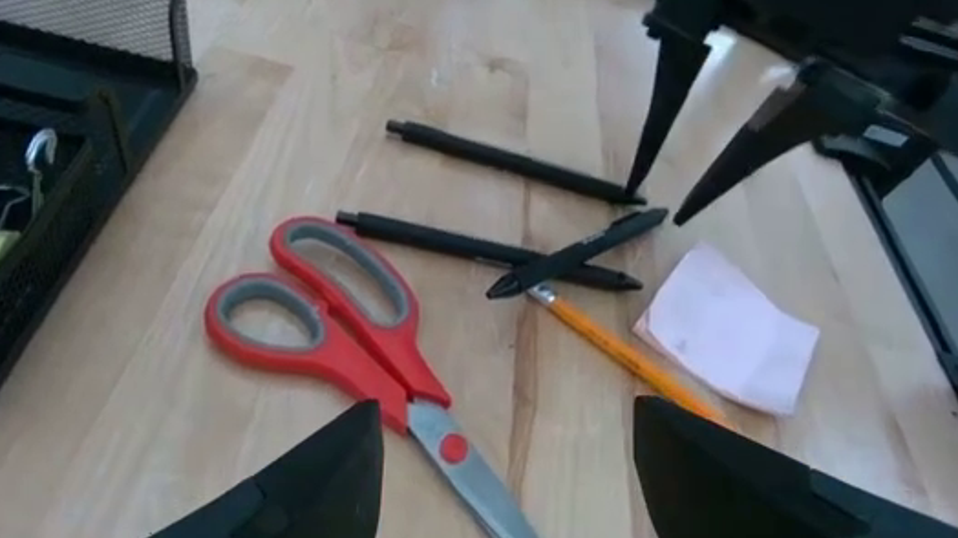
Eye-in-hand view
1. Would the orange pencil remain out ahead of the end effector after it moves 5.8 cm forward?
yes
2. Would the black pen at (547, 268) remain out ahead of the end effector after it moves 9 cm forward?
yes
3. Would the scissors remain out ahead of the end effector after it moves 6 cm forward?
yes
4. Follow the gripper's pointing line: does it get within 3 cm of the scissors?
no
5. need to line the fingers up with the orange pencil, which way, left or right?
right
